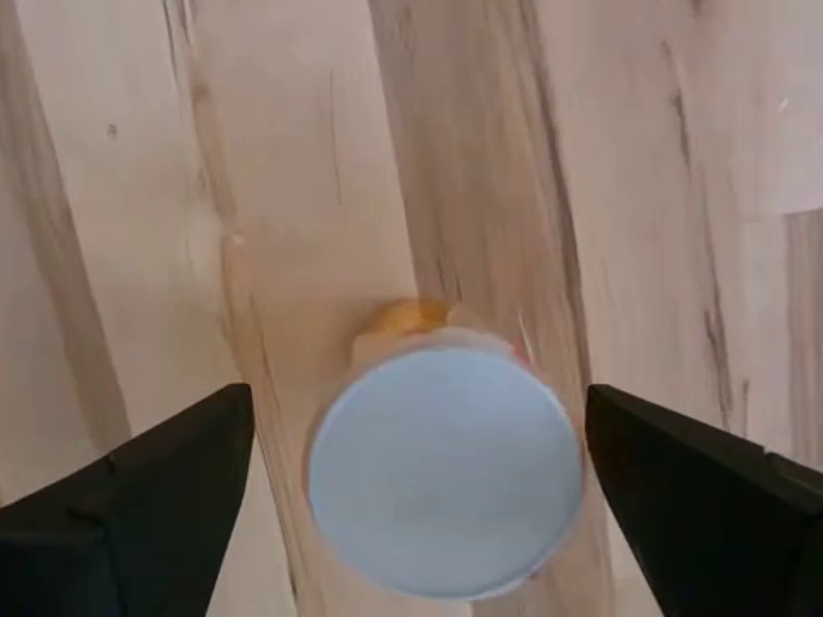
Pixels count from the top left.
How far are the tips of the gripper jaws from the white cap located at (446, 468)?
Right now, the white cap located at (446, 468) is 19 millimeters from the gripper tips.

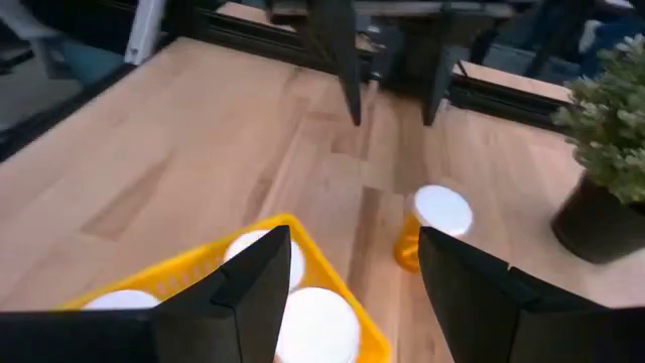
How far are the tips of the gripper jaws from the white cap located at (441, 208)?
Right now, the white cap located at (441, 208) is 156 millimeters from the gripper tips.

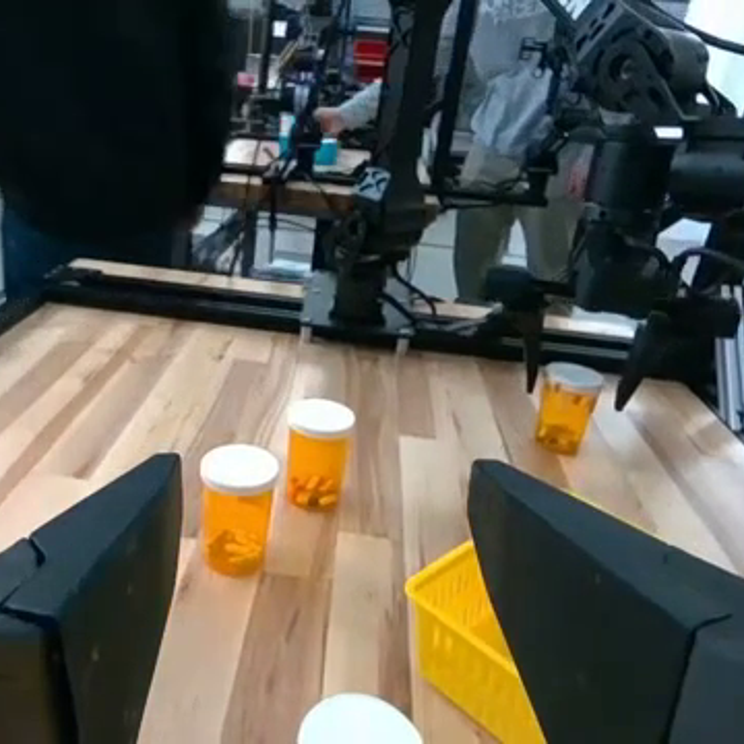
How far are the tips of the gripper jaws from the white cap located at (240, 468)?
Right now, the white cap located at (240, 468) is 276 millimeters from the gripper tips.

